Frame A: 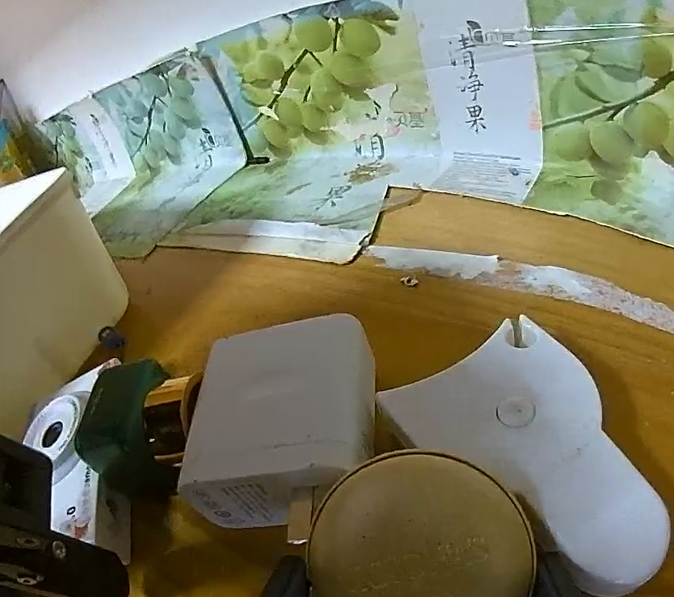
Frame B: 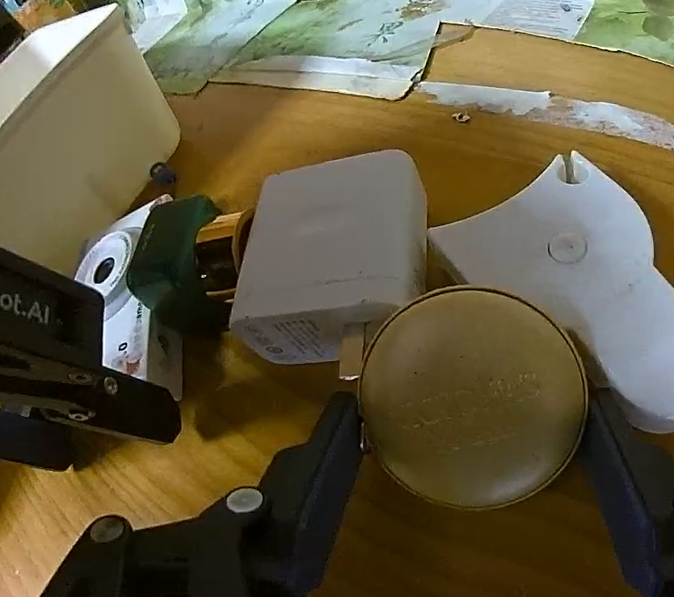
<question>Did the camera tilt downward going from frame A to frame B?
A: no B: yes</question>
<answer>B</answer>
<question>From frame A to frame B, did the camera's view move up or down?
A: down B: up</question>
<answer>A</answer>
